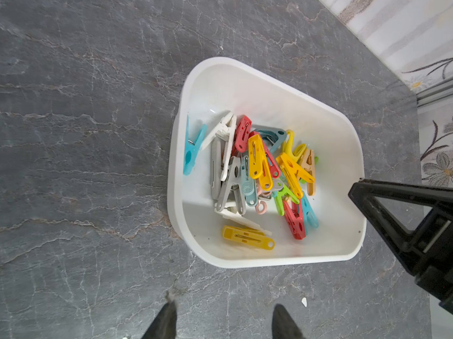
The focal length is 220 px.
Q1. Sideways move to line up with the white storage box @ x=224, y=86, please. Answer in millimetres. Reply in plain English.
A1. Estimate: 3mm to the right.

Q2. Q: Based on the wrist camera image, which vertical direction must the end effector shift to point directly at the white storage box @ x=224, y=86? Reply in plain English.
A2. Up.

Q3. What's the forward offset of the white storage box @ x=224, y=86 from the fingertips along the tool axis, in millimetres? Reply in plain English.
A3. The white storage box @ x=224, y=86 is 167mm ahead.

